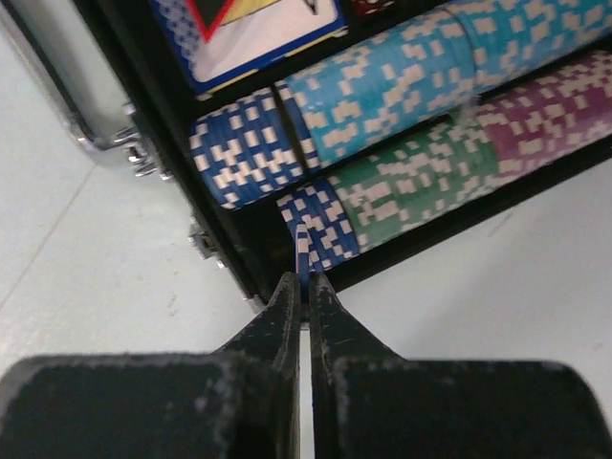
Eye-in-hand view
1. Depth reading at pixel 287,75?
16.5 cm
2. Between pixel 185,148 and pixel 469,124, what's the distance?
11.6 cm
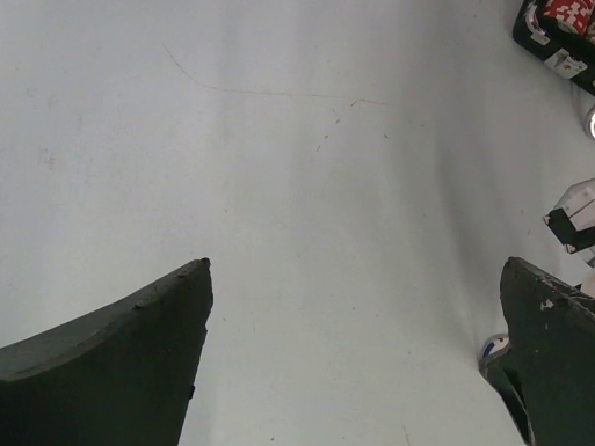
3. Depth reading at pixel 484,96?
39.5 cm
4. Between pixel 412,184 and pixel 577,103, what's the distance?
18.3 cm
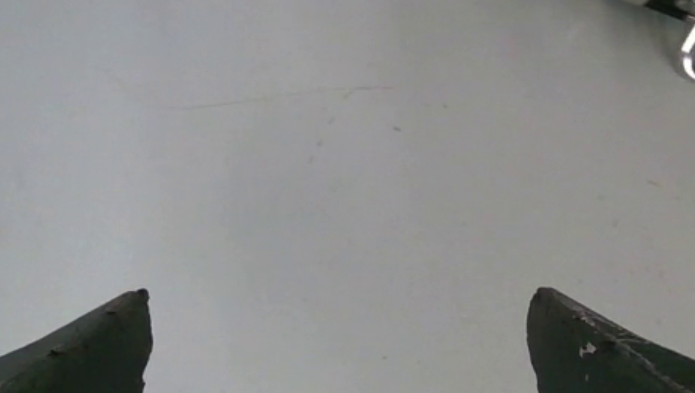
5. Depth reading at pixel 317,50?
38.6 cm
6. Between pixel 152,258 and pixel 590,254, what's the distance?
24.9 cm
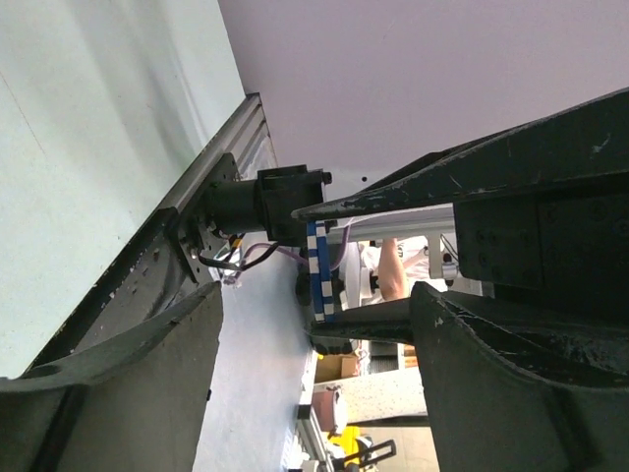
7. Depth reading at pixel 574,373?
6.8 cm
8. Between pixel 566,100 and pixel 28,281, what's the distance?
77.1 cm
